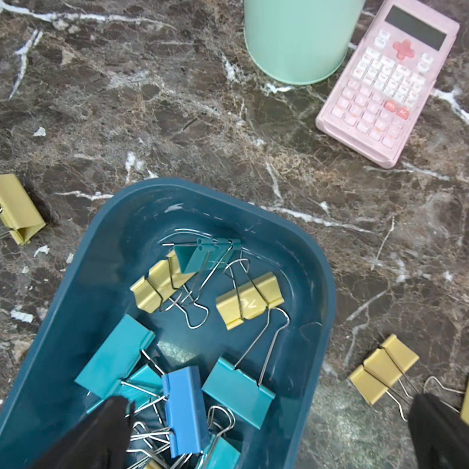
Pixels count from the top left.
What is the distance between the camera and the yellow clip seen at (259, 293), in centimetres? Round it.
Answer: 23cm
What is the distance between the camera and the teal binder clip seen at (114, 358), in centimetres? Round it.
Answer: 21cm
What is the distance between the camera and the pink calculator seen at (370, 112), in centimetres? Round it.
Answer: 27cm
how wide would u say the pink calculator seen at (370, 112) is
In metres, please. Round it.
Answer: 0.08m
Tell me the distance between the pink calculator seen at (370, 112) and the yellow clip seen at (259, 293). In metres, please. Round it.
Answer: 0.18m
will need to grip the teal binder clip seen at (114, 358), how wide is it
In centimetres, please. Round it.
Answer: 3cm
